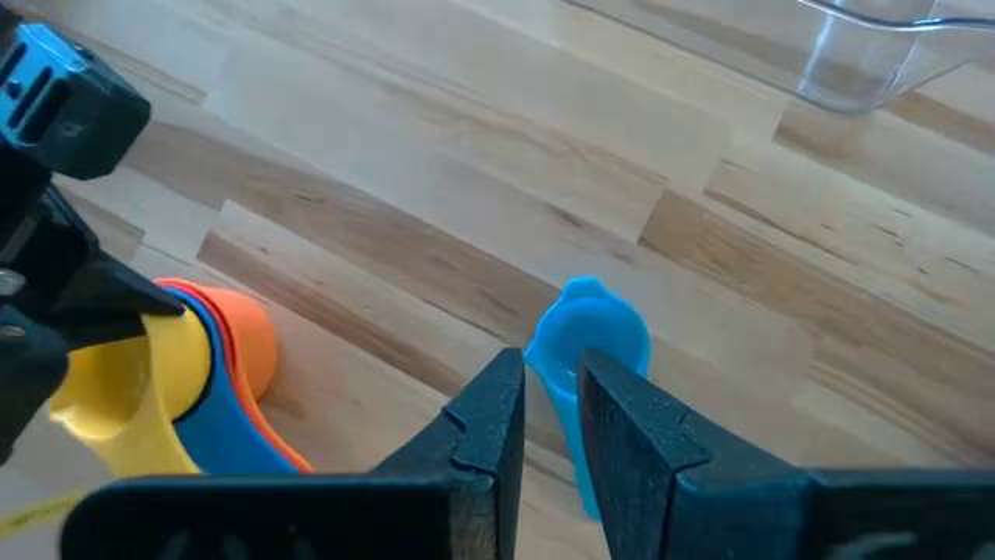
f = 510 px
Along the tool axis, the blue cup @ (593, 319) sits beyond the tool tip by 15.1cm.
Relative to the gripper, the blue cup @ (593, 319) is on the right.
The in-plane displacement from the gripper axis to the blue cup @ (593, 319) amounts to 3.5cm to the right and 5.9cm down.
